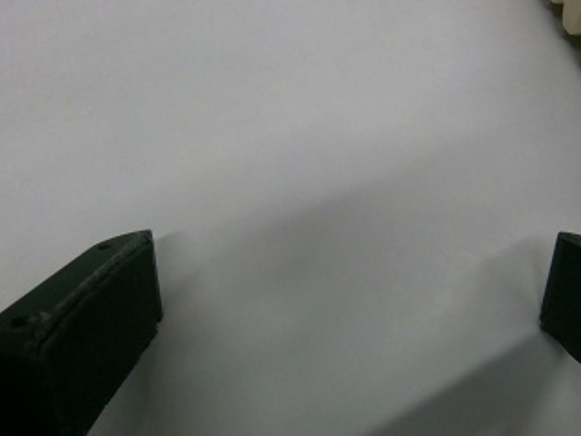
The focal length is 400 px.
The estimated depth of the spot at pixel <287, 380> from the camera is 0.10 m.
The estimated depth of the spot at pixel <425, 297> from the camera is 0.11 m.
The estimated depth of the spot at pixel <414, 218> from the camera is 0.11 m.
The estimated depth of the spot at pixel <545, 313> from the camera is 0.08 m.
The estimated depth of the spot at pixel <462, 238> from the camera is 0.11 m.
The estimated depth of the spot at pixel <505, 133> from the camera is 0.12 m.
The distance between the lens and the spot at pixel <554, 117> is 0.13 m.
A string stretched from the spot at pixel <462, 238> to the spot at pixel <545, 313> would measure 0.03 m.
